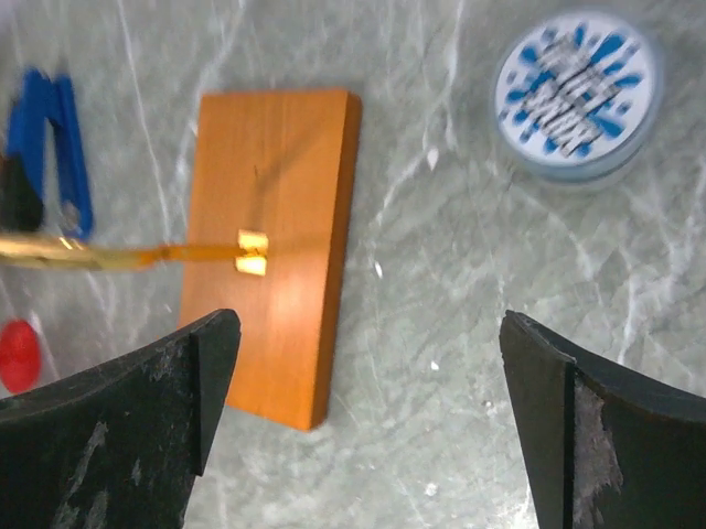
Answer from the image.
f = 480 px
Prompt: Could you estimate how far point (185, 174) is from the camera, in cm?
Response: Estimated at 38.0 cm.

Prompt: From the camera's point of view, is point (53, 123) more than 100 cm away?
Response: no

Prompt: From the camera, how far is point (591, 193), in cm?
Response: The camera is 23.8 cm from point (591, 193).

Prompt: Let me check the distance from point (201, 419) to point (53, 123). I need it in cm.
Response: It's about 41.1 cm.

Prompt: For this photo, is point (323, 308) or point (201, 419) closer to the camera?
Response: Point (201, 419) is closest.

Prompt: does point (209, 495) sit further than 30 cm away from the lens
Response: yes

Prompt: Estimate how far from the lens point (408, 439) is. I need it in cm.
Response: 28.9 cm from the camera.

